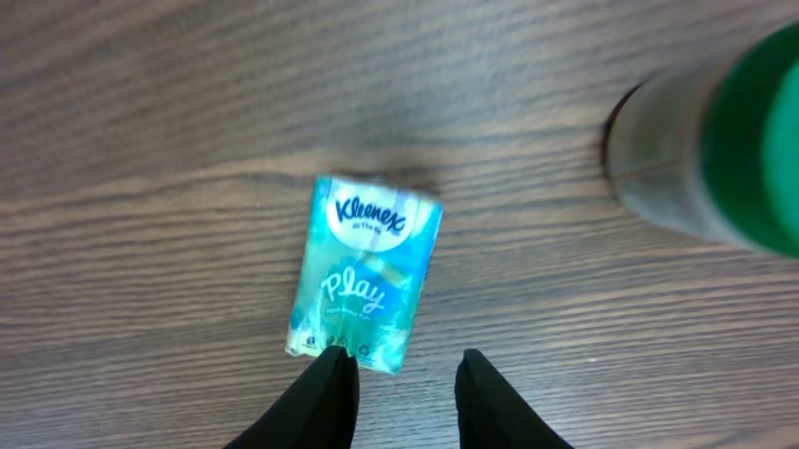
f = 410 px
In the gripper's forward direction, the gap from the tips to the bottle at 703,144 measures 4.0 cm.
The teal packet at 372,228 appears at a camera distance of 15.8 cm.
You point straight at the teal packet at 372,228 after moving 1.0 cm left and 0.1 cm up.
With respect to the fingers, the bottle at 703,144 is located on the right.
In the wrist camera image, pointing straight at the bottle at 703,144 requires the gripper to move up.
